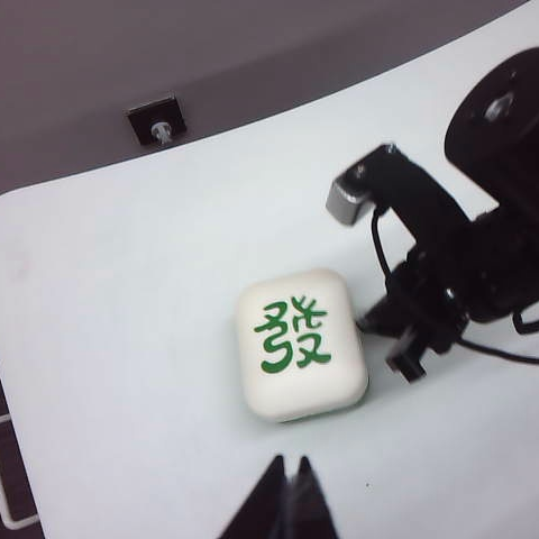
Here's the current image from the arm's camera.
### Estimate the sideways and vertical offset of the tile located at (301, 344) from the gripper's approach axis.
Left 2.0 centimetres; down 14.7 centimetres.

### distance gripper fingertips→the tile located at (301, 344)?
27.6 centimetres.

